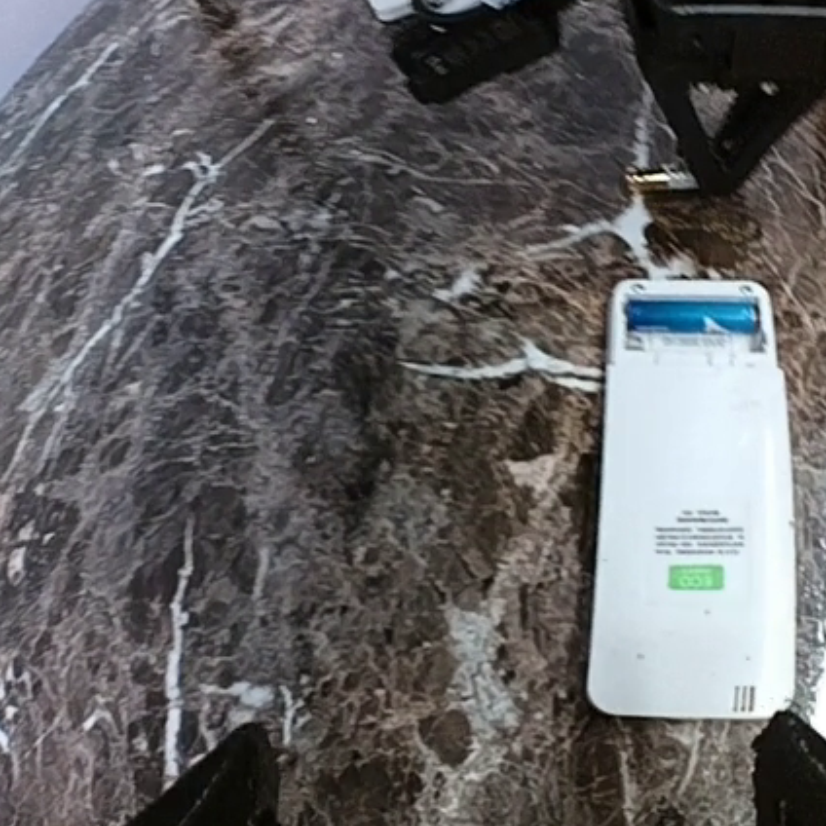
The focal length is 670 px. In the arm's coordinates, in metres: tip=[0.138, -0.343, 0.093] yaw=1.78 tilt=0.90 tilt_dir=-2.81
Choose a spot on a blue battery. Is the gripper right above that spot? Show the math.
Blue battery: at (678, 316)
Spot straight below the gripper: (566, 740)
Gap right in the picture ≈ 0.043 m
Gap up in the picture ≈ 0.125 m
Picture right, in the arm's axes = (cos(yaw), sin(yaw)) = (cos(1.78), sin(1.78)) = (-0.208, 0.978)
Picture up, in the arm's axes = (-sin(yaw), cos(yaw)) = (-0.978, -0.208)
Move = gap right × picture right + gap up × picture up = 0.043 × (-0.208, 0.978) + 0.125 × (-0.978, -0.208) = (-0.131, 0.016) m
Target = tip + move = (0.138, -0.343) + (-0.131, 0.016) = (0.007, -0.327) m
Length of the move = √((-0.131)² + 0.016²) = 0.132 m
Lined up (within 0.02 m)? 0.132 ≥ 0.02, so no
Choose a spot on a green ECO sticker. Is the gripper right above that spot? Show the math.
Green ECO sticker: at (682, 577)
Spot straight below the gripper: (566, 740)
Gap right in the picture ≈ 0.033 m
Gap up in the picture ≈ 0.041 m
Picture right, in the arm's axes = (cos(yaw), sin(yaw)) = (cos(1.78), sin(1.78)) = (-0.208, 0.978)
Picture up, in the arm's axes = (-sin(yaw), cos(yaw)) = (-0.978, -0.208)
Move = gap right × picture right + gap up × picture up = 0.033 × (-0.208, 0.978) + 0.041 × (-0.978, -0.208) = (-0.047, 0.024) m
Target = tip + move = (0.138, -0.343) + (-0.047, 0.024) = (0.091, -0.319) m
Length of the move = √((-0.047)² + 0.024²) = 0.053 m
Lined up (within 0.02 m)? 0.053 ≥ 0.02, so no
